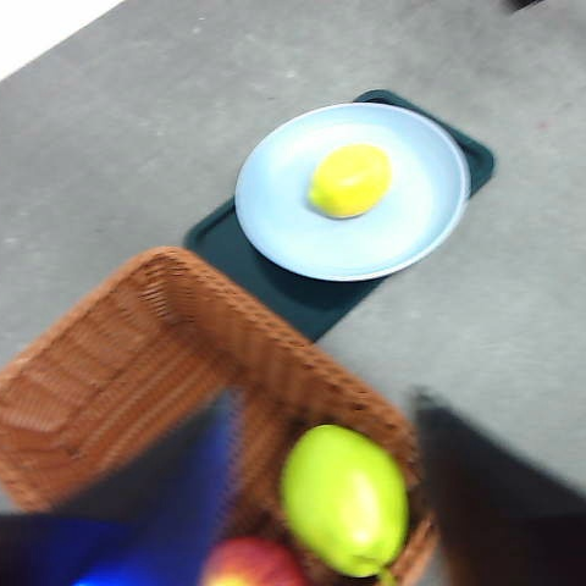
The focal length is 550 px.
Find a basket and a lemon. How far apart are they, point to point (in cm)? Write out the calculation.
Basket: at (83, 391), depth ~ 43.1 cm
Lemon: at (349, 180), depth ~ 46.1 cm
Difference in the image plane ~ 26.9 cm
Depth difference = 46.1 - 43.1 = 3.0 cm
Total distance = sqrt(difference in the image plane**2 + depth difference**2) = sqrt(26.9**2 + 3.0**2) = 27.1 cm
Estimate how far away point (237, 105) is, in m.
0.601
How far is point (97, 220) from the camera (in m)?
0.540
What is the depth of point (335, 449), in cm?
32.4
